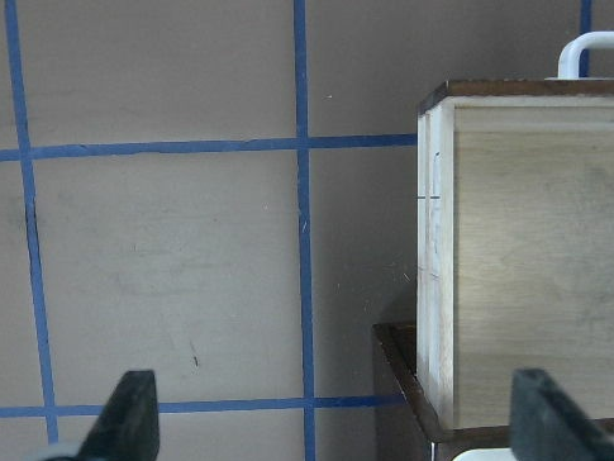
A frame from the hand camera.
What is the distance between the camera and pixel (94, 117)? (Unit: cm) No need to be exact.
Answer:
Roughly 50 cm.
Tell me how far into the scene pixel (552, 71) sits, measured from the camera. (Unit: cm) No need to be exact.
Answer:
Roughly 51 cm.
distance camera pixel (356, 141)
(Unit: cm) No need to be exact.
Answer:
Roughly 51 cm.
